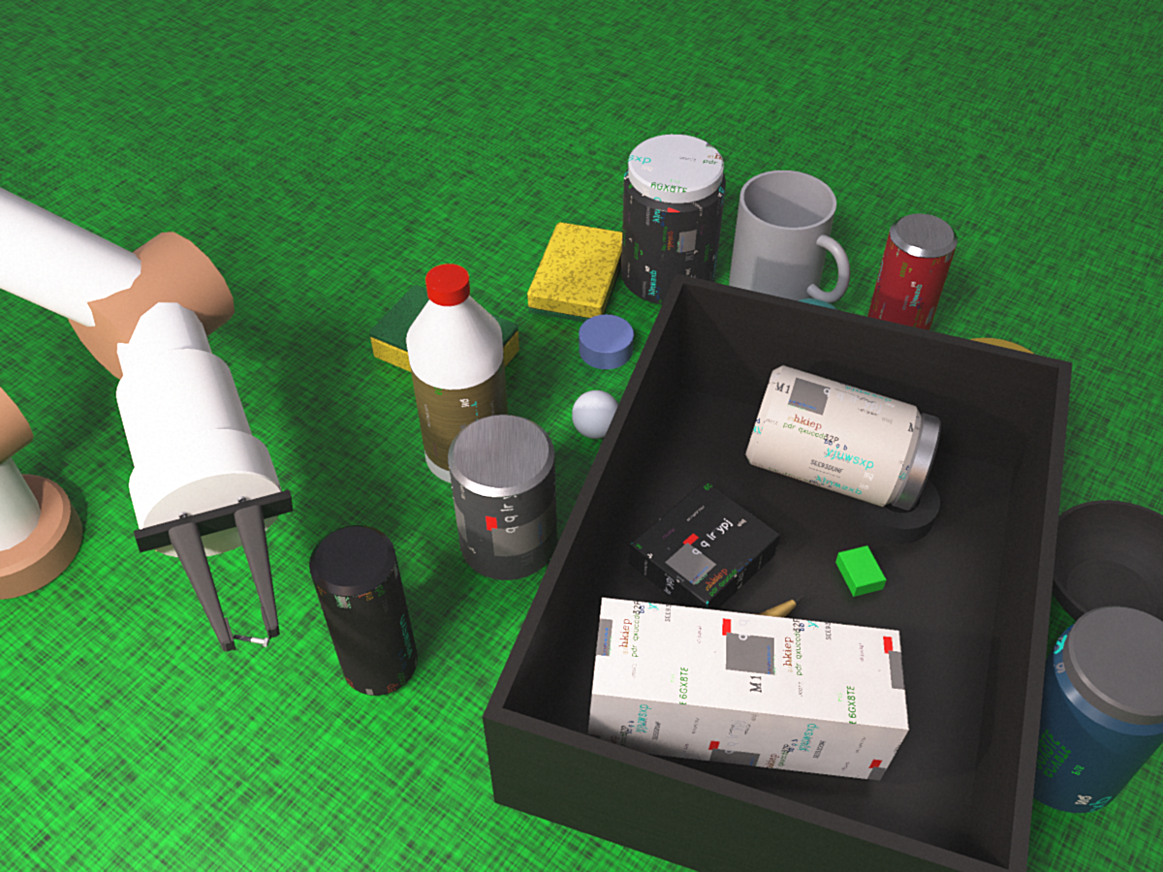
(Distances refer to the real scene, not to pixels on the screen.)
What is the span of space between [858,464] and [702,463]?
143mm

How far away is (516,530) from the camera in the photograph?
801 millimetres

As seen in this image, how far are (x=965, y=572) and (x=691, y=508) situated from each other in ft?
0.688

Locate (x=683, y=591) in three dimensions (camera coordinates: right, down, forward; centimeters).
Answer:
(7.3, 11.1, 81.8)

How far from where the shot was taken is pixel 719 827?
0.653 m

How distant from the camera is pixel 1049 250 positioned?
3.597 ft

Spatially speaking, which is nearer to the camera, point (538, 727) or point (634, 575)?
point (538, 727)

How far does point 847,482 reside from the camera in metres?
0.831

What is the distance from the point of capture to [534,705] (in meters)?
0.741

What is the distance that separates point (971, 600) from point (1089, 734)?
183 mm

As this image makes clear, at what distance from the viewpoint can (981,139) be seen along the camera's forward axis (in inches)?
47.81

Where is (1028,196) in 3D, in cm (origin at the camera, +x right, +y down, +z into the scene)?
(45.1, -24.2, 115.1)

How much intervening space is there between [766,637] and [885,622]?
0.150 m

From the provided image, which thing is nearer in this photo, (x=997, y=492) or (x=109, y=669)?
(x=109, y=669)

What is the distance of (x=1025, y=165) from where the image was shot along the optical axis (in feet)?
3.886

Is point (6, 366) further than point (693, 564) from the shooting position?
Yes

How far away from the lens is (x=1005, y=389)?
2.818 ft
